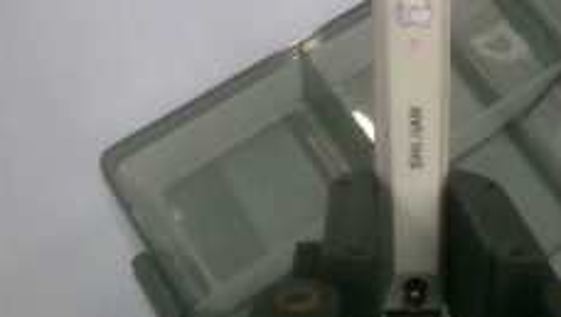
Depth of the white nail clipper at <412, 92> from the viewer? A rough figure will do. Answer in a sentence. Seen from the camera, the white nail clipper at <412, 92> lies at a depth of 8 cm.
Please tell me the depth of the spot at pixel <11, 224> as seen from the camera. A rough figure will do. Answer in a sentence. The spot at pixel <11, 224> has a depth from the camera of 19 cm.
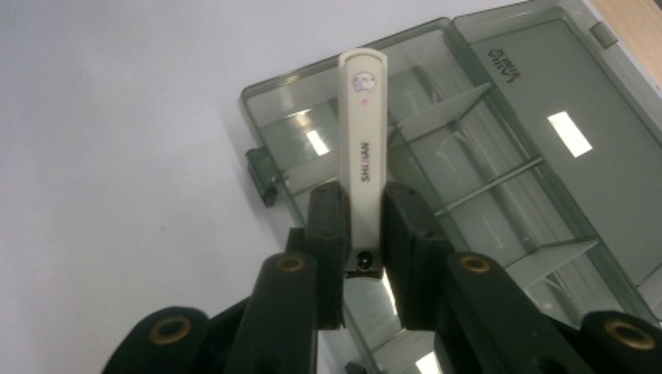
Depth of the cream stick at <363, 153> from the viewer? A rough figure will do. Answer in a sentence. Seen from the camera, the cream stick at <363, 153> lies at a depth of 8 cm.
Please tell me the depth of the spot at pixel <592, 217> as seen from the camera. A rough figure will do. Answer in a sentence. The spot at pixel <592, 217> has a depth from the camera of 22 cm.
